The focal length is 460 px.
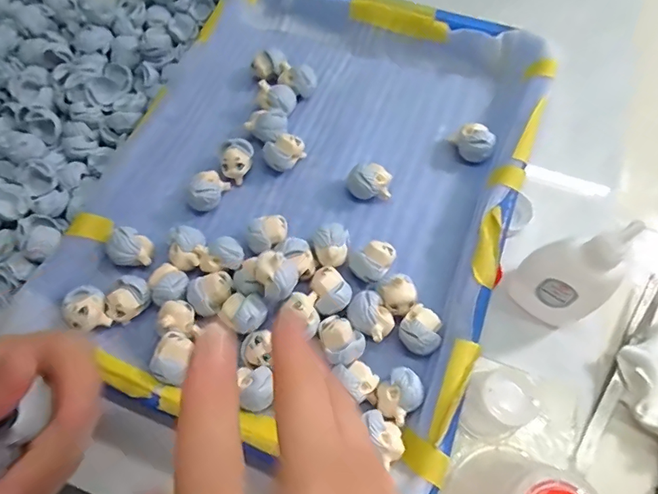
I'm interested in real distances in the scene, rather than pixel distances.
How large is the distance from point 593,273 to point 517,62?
18.3 cm

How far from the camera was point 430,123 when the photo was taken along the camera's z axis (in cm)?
34.2

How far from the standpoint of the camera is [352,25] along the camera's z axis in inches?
14.44

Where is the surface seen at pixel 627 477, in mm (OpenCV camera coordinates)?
(161, 125, 256)

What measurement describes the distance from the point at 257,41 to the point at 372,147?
13.6 cm

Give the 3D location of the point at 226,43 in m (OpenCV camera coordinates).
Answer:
(-0.079, -0.156, 0.350)

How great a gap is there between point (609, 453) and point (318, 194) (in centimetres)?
22.7

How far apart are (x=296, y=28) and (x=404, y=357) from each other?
0.904 ft

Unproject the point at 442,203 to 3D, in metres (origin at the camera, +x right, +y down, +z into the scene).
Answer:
(0.077, -0.029, 0.315)

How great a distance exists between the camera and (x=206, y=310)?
26.8cm

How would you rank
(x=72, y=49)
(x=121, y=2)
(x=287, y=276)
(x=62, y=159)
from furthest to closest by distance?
(x=121, y=2), (x=72, y=49), (x=62, y=159), (x=287, y=276)

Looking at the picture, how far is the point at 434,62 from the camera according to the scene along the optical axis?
35.9 cm

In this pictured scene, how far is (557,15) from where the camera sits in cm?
41.6

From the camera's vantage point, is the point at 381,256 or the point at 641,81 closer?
the point at 381,256

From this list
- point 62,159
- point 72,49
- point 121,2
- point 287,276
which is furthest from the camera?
point 121,2

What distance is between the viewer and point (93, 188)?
29.0cm

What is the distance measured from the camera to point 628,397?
0.874 ft

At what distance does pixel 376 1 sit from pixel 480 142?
0.144 metres

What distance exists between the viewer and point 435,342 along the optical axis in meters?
0.262

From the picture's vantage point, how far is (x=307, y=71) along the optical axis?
338 millimetres

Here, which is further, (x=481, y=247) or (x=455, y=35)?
(x=455, y=35)

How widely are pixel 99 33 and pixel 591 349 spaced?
40.3cm

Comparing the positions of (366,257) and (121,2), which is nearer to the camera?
(366,257)
